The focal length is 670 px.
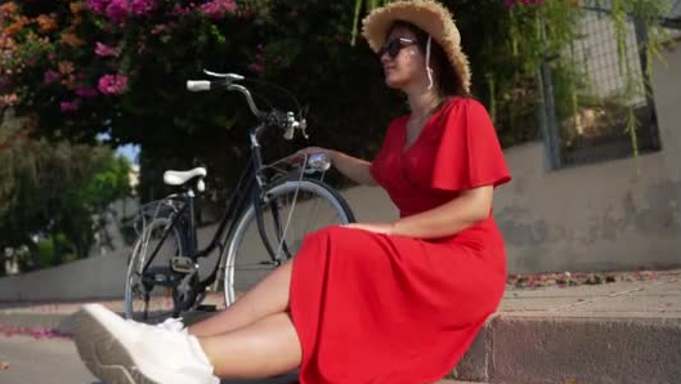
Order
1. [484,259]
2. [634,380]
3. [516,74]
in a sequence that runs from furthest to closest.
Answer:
[516,74] > [484,259] > [634,380]

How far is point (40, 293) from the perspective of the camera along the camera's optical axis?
620 inches

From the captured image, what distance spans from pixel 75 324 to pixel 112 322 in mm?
180

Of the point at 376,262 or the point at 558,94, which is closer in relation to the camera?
the point at 376,262

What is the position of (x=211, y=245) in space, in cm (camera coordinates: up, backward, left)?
(-33, -418, 79)

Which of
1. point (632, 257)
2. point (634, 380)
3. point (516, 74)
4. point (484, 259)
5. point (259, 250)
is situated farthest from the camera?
point (516, 74)

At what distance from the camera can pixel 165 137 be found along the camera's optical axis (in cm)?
789

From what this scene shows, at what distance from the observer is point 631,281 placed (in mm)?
4061

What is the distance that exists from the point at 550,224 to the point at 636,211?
31.1 inches

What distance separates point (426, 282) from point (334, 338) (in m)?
0.39

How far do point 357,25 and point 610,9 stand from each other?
199 centimetres

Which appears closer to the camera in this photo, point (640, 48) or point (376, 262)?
point (376, 262)

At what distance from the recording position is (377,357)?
8.16 feet

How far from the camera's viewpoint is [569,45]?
5.88 metres

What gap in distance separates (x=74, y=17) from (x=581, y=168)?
5.57m

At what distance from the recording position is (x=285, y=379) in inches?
122

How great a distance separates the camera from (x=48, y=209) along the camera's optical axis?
51.3ft

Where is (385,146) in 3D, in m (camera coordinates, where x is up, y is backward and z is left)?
(0.22, -3.16, -0.21)

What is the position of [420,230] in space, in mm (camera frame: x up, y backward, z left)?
(-145, -2571, -305)

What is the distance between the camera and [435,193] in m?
2.77

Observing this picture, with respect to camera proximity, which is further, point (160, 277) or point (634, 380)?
point (160, 277)

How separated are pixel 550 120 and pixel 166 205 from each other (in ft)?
11.4

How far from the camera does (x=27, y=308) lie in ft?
32.5
